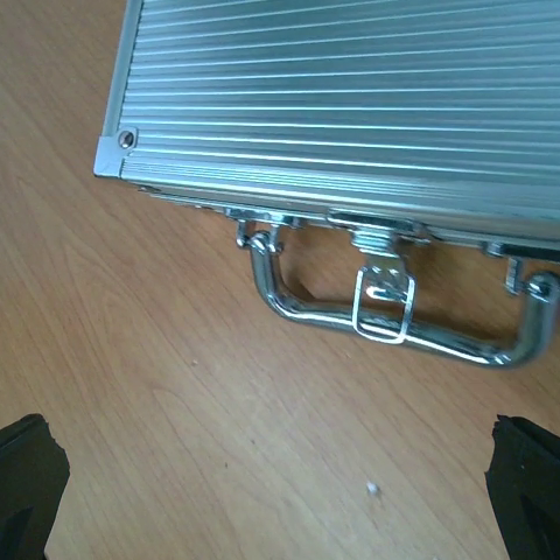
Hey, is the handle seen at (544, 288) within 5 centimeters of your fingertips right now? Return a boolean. False
